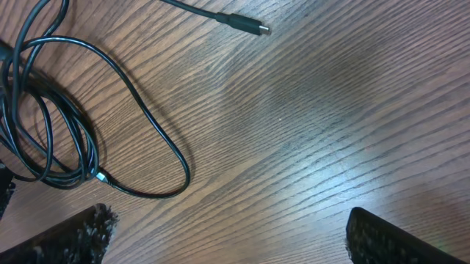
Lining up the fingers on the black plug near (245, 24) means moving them 1 cm to the right and 7 cm up.
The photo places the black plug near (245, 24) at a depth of 18 cm.
